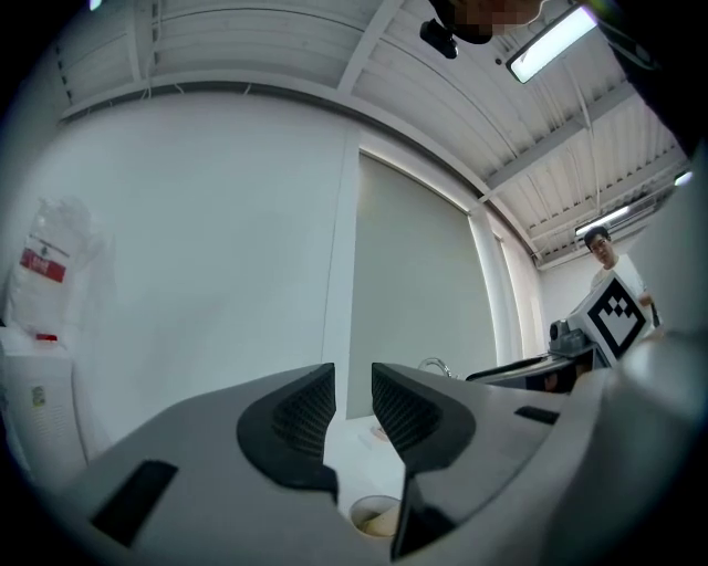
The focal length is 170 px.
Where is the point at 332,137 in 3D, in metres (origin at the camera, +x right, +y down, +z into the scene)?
(-0.144, -0.950, 0.881)

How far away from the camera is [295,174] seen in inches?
26.77

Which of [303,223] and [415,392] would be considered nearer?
[415,392]

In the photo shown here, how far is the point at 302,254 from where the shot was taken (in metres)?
0.584

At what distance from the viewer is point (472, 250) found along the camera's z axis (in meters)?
1.522

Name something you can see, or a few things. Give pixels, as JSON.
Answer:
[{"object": "cup", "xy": [374, 519]}]

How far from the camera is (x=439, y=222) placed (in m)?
1.366

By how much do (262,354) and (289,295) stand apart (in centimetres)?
20.1

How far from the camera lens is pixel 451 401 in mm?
53

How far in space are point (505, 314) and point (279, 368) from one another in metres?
1.851

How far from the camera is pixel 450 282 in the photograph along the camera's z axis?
3.898ft

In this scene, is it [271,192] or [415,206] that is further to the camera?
[415,206]

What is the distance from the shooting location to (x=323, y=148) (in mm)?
811

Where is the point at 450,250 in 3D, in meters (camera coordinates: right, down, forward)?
(0.831, -0.282, 1.313)

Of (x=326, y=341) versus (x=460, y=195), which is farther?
(x=460, y=195)

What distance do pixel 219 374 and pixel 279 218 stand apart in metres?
0.568

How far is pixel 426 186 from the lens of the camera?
4.772ft

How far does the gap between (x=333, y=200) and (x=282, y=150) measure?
0.411 m
